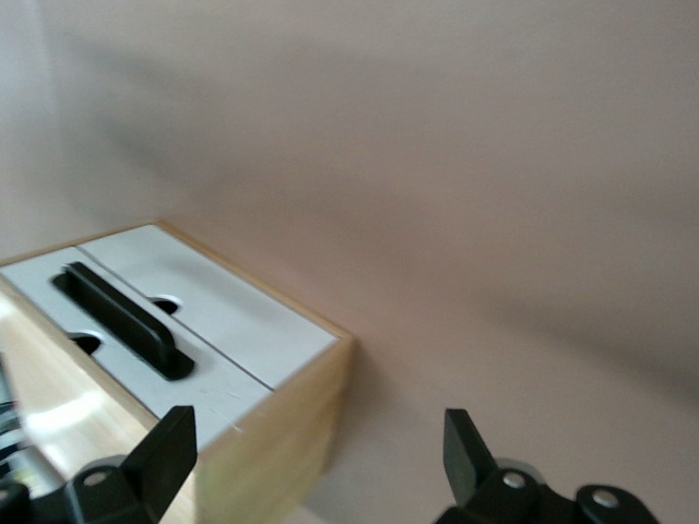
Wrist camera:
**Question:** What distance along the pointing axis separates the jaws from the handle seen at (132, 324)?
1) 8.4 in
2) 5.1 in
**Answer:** 1)

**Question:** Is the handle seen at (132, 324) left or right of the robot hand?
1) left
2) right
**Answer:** 1)

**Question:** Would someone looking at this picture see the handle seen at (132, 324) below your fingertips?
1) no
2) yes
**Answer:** 1)

